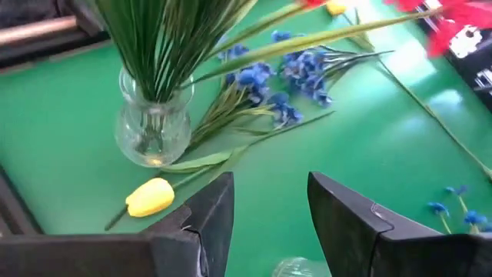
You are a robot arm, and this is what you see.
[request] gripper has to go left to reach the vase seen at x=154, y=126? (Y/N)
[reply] Y
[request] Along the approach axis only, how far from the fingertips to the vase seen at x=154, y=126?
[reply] 105 millimeters
